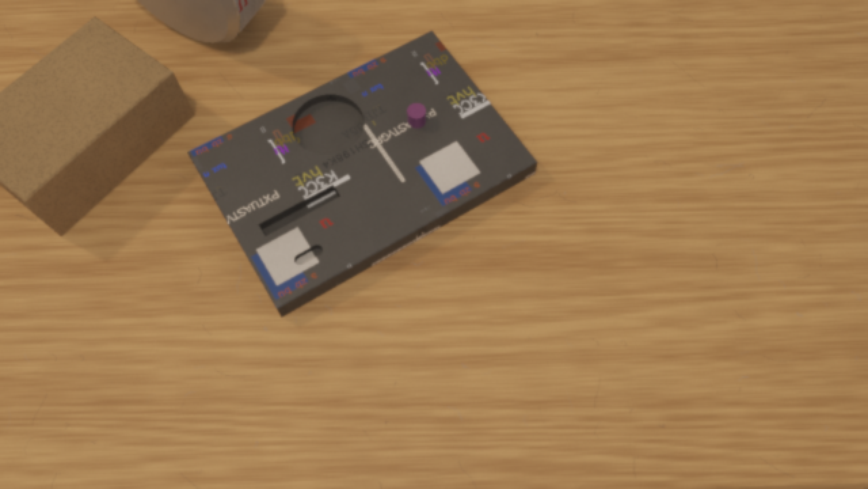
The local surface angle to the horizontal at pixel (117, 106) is 1°.
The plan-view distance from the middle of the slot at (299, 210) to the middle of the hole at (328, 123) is 50 mm.
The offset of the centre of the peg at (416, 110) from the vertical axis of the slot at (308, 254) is 89 mm.
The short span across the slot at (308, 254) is 6 mm.
